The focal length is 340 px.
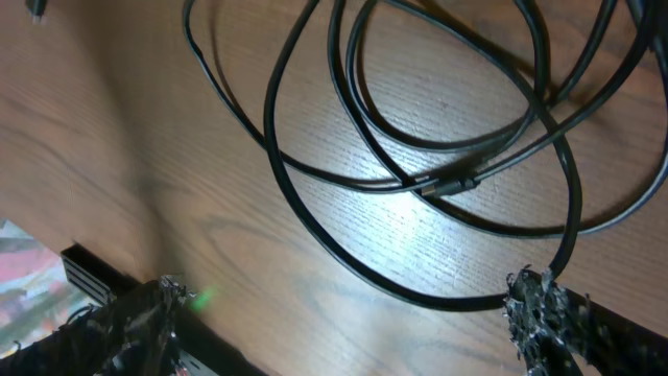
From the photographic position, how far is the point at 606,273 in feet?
0.593

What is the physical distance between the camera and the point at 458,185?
17.7 cm

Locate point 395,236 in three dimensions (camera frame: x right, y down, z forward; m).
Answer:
(0.044, 0.034, 0.232)

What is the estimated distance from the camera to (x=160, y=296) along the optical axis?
3.58 inches

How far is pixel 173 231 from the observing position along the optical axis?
0.353 meters

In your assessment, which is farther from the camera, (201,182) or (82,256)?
(82,256)

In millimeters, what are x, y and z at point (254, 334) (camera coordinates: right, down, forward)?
(-82, 159, 362)

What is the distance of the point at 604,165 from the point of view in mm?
162

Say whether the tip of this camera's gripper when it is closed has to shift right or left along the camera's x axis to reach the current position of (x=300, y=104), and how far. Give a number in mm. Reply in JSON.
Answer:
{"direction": "left", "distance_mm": 20}

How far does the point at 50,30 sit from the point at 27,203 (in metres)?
0.318

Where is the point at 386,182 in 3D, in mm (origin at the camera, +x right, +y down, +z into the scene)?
(36, -3, 219)

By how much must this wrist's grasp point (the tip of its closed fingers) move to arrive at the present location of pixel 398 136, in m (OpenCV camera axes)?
(0.040, -0.065, 0.108)

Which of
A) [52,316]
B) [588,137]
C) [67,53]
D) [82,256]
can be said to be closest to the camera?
[588,137]

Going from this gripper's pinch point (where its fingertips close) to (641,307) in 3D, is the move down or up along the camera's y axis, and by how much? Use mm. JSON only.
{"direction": "down", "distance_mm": 30}

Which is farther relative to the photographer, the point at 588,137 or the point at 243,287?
the point at 243,287

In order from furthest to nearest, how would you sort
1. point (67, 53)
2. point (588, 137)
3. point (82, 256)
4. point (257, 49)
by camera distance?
point (82, 256), point (67, 53), point (257, 49), point (588, 137)

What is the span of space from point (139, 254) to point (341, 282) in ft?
0.902

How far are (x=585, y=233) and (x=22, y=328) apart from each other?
4.074 feet

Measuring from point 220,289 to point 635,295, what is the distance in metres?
0.334

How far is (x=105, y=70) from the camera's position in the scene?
0.981 ft

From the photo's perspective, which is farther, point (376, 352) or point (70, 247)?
point (70, 247)

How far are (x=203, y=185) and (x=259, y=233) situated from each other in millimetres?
67

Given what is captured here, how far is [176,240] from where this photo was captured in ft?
1.172

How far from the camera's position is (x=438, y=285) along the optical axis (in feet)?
0.762

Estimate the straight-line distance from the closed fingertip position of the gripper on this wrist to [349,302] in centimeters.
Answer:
19.3

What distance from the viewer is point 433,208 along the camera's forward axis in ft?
0.672
